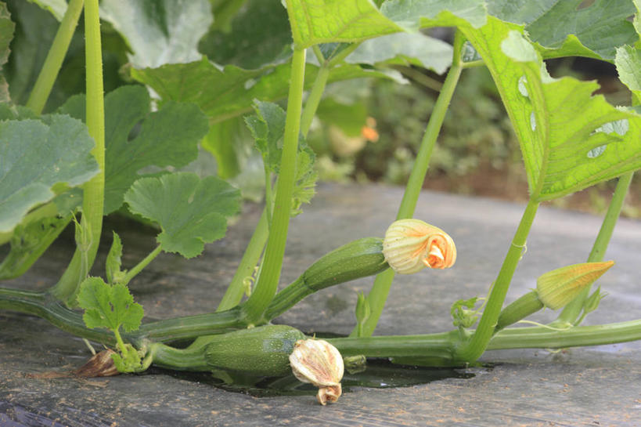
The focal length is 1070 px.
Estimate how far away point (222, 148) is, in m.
1.439
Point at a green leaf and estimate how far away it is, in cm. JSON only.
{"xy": [232, 84], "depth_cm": 108.0}
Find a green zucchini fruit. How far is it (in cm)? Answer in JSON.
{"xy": [253, 350], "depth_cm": 84.5}
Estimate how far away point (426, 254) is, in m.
0.815
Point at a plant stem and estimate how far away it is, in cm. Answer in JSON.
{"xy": [414, 183], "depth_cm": 93.9}
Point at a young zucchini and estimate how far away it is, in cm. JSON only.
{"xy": [332, 272], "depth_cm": 86.3}
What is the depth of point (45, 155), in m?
0.797
